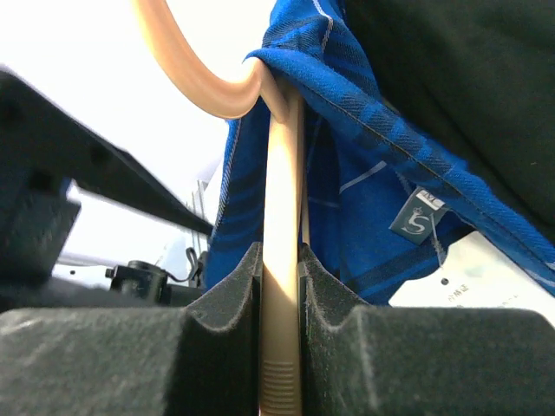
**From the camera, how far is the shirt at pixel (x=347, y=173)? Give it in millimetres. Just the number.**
193

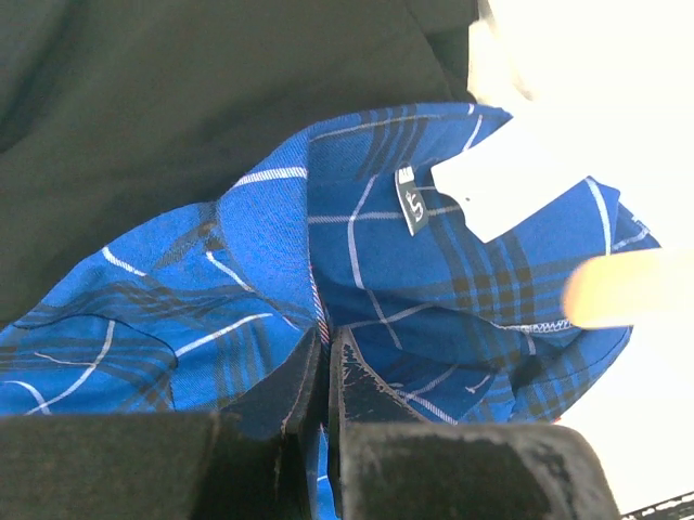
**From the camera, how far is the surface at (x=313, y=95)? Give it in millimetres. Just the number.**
220

